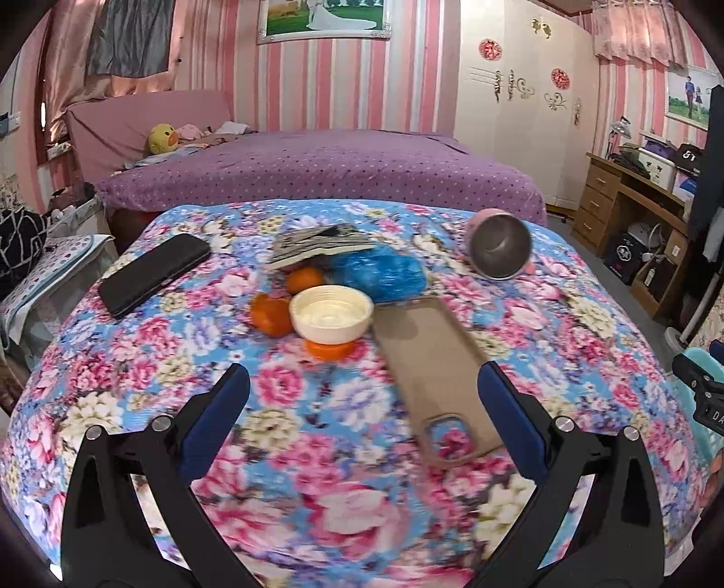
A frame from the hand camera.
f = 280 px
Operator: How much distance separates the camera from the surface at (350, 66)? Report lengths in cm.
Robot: 209.4 cm
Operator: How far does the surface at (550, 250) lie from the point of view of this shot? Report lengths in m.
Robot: 0.347 m
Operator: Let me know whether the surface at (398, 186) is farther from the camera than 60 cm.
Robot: yes
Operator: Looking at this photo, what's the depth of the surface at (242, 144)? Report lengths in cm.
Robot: 144.2 cm
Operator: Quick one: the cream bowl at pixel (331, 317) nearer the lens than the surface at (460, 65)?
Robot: yes
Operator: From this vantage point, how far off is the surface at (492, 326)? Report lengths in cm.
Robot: 23.3 cm
